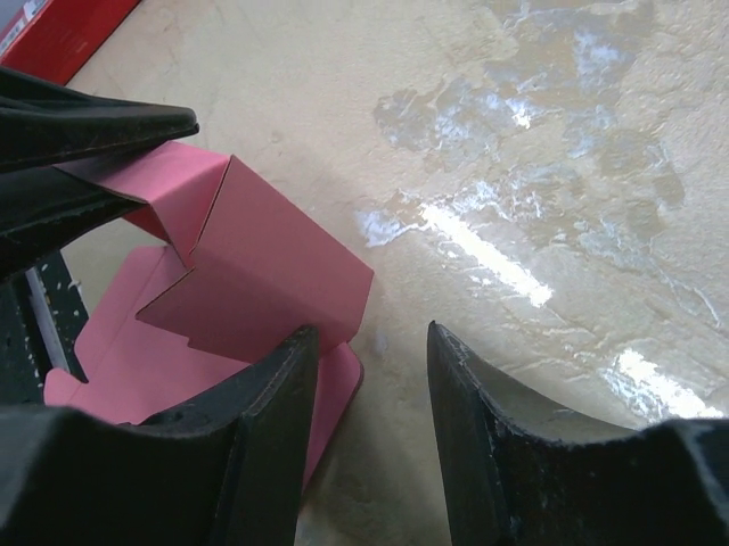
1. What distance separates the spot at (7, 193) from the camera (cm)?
10.6 centimeters
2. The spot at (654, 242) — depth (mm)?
132 millimeters
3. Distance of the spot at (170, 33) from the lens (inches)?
12.4 inches
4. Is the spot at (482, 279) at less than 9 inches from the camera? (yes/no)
yes
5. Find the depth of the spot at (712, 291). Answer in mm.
122 millimeters
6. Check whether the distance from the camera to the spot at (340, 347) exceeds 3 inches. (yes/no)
yes
